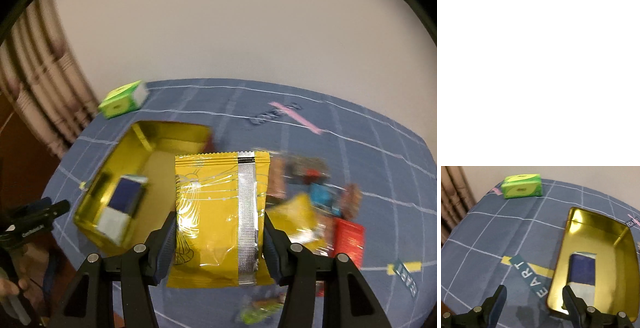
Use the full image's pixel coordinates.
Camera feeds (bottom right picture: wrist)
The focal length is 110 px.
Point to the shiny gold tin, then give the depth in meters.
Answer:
(626, 262), 0.223 meters

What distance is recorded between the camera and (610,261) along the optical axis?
0.230 meters

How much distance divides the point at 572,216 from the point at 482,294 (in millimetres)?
282

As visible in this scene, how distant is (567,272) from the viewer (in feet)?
0.700

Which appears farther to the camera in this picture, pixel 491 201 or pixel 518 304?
pixel 491 201

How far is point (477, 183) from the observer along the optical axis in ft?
1.920

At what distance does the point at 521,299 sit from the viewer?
0.604 ft

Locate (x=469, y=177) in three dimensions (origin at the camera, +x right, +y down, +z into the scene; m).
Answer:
(-0.462, -0.487, 0.544)

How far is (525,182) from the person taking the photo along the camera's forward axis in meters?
0.324

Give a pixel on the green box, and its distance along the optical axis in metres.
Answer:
(522, 186), 0.331 metres

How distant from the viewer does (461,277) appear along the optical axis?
204mm

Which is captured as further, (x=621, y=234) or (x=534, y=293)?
(x=621, y=234)

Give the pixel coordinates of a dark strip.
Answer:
(632, 222)

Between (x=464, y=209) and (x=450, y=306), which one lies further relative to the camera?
(x=464, y=209)

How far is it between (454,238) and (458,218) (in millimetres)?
535

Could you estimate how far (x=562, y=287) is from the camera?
19.7 cm

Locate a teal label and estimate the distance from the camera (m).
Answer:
(531,275), 0.212 m

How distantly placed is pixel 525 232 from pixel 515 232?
2.5cm

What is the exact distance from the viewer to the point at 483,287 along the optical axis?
0.639 feet

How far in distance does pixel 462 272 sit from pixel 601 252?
13.02 inches

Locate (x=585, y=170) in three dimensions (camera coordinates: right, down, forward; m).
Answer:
(0.195, -0.334, 0.376)
